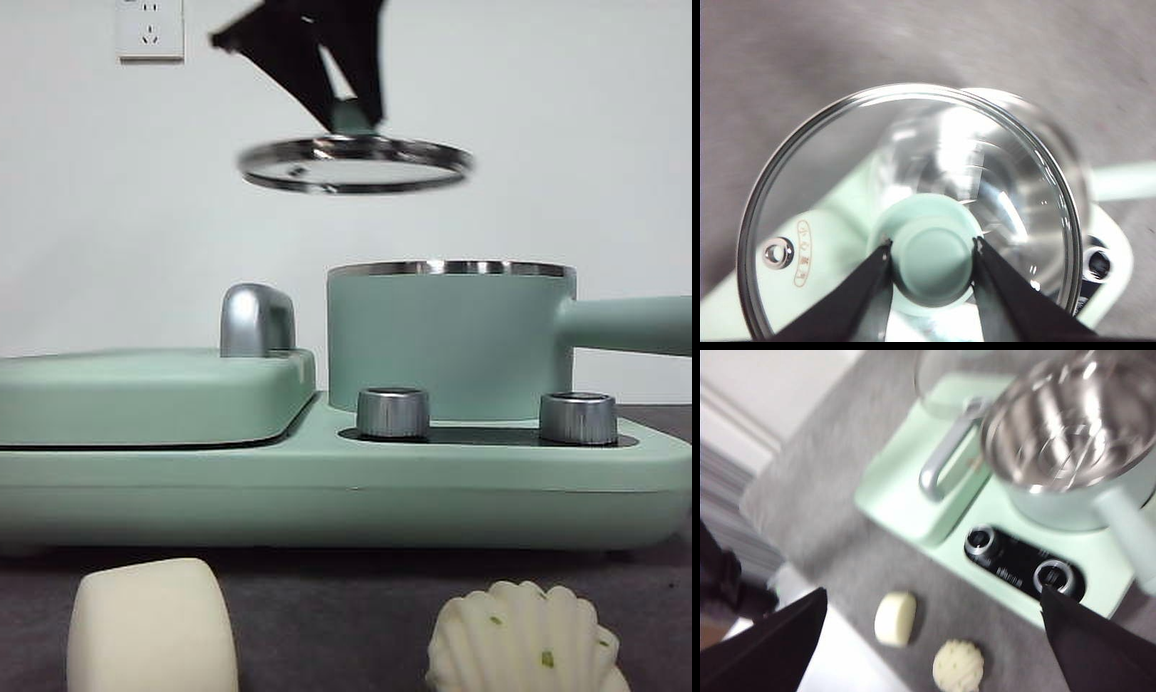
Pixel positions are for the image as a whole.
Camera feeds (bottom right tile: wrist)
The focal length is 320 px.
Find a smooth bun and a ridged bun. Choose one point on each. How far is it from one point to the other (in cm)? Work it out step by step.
Smooth bun: pixel (896, 618), depth ~ 38.9 cm
Ridged bun: pixel (958, 665), depth ~ 34.0 cm
Gap in the image plane ~ 7.9 cm
Depth gap = 38.9 - 34.0 = 4.9 cm
Distance = sqrt(gap in the image plane**2 + depth gap**2) = sqrt(7.9**2 + 4.9**2) = 9.3 cm
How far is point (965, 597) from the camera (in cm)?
39.9
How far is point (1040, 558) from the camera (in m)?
0.319
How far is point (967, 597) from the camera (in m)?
0.398
